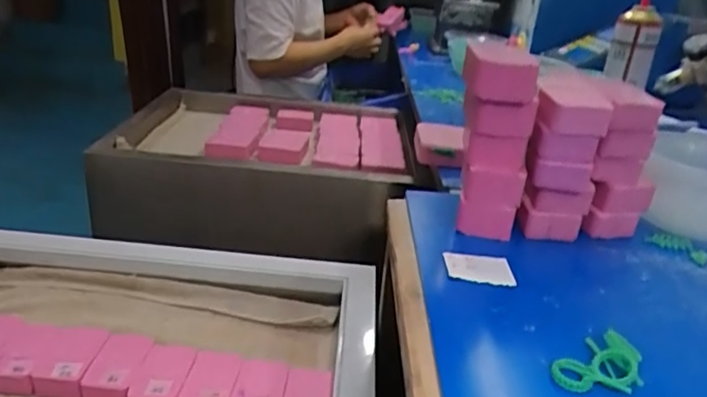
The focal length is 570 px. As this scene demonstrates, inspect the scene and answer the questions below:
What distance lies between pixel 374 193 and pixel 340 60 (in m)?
0.611

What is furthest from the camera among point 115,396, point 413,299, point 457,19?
point 457,19

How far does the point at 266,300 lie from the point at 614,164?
41.5 cm

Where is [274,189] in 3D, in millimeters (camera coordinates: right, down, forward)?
(-118, -13, 848)

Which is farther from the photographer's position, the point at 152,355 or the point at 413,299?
the point at 152,355

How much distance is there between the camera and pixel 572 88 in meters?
0.464

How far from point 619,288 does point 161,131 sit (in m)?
0.875

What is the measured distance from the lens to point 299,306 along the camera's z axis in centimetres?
67.6

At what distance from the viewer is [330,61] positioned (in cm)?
133.6

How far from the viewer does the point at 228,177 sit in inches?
32.41

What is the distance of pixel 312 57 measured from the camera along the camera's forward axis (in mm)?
1251

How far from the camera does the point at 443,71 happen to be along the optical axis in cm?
118.3

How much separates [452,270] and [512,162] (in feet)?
0.343

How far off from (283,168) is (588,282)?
0.495 metres

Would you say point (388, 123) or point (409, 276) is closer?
point (409, 276)

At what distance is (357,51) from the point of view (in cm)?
139.4

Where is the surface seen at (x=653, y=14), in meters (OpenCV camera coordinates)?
(0.448, -0.275, 0.850)

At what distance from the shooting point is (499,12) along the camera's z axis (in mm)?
1341

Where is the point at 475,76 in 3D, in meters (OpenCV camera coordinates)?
(0.093, -0.093, 0.435)

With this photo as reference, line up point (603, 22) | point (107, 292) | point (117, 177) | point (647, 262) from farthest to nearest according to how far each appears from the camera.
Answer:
point (603, 22) → point (117, 177) → point (107, 292) → point (647, 262)

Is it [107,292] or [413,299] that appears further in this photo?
[107,292]

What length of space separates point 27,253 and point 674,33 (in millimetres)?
1017

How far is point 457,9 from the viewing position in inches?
50.58
